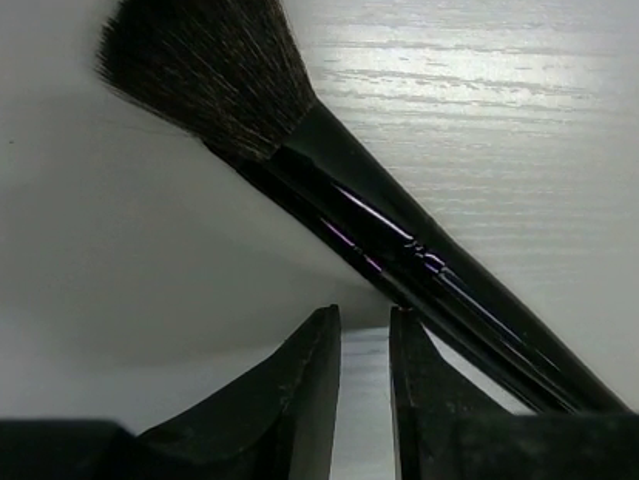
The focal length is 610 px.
Input: If the arm on the image's right takes whichever of the two is further right, which does it take, the black makeup brush at pixel 198,48 or the brush handle at pixel 321,176?
Output: the brush handle
Input: Suppose the camera faces due south. Is the black makeup brush at pixel 198,48 on the east or west side of the brush handle at pixel 321,176?
Output: east
Input: With a dark bar growing down from the image's top, would the black makeup brush at pixel 198,48 stay uncovered longer than the brush handle at pixel 321,176?
Output: no
